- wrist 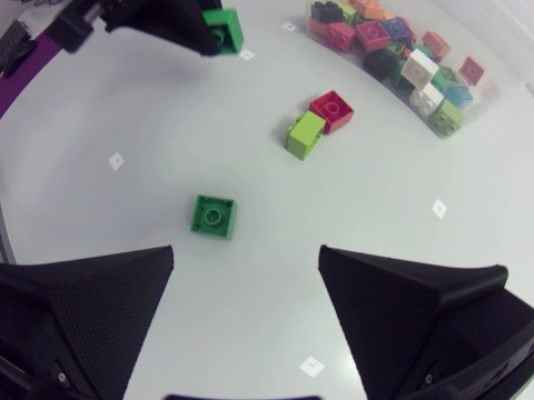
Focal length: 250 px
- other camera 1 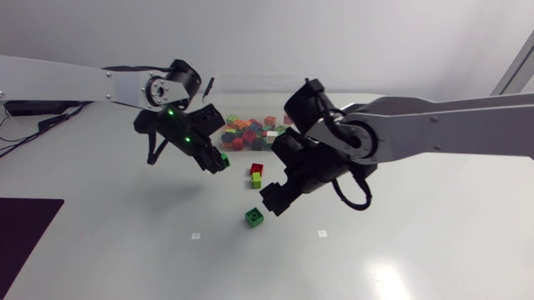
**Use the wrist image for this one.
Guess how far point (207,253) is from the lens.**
About 21.3 cm.

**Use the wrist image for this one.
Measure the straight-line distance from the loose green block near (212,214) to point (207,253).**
roughly 3.5 cm

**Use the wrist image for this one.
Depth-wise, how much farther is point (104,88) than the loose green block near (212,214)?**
by 6.2 cm

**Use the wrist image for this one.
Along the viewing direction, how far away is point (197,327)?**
Point (197,327) sits about 19.5 cm away.

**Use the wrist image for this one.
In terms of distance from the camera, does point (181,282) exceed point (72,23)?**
yep

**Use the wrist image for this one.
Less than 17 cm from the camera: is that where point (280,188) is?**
nope

